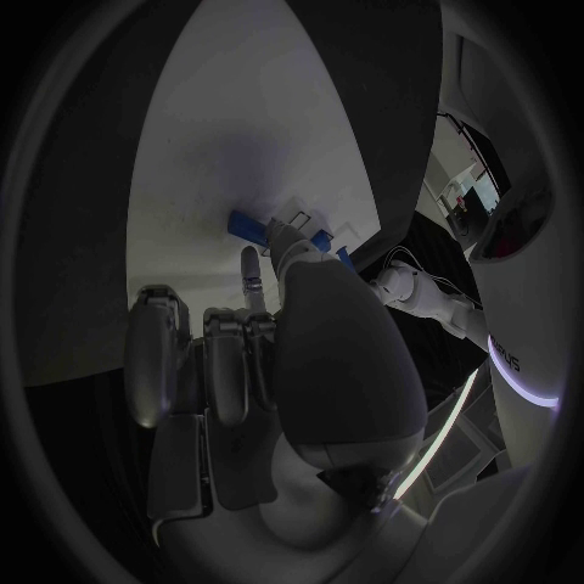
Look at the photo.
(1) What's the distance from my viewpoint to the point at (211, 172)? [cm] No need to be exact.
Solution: 8
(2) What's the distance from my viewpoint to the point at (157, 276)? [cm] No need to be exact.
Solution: 12
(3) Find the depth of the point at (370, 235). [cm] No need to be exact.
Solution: 33
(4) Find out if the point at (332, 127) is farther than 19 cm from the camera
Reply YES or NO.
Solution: NO
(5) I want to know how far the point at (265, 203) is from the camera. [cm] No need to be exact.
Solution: 13
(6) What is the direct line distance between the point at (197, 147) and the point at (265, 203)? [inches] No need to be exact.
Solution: 3
